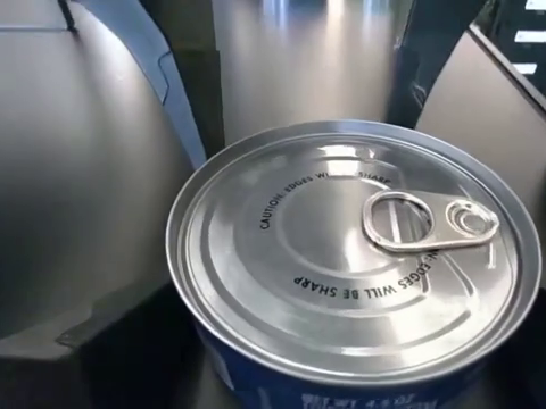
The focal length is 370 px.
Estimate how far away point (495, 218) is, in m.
0.08
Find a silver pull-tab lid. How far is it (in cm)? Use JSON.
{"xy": [462, 222], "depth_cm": 8.4}
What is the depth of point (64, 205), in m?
0.15
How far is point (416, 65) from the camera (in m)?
0.09
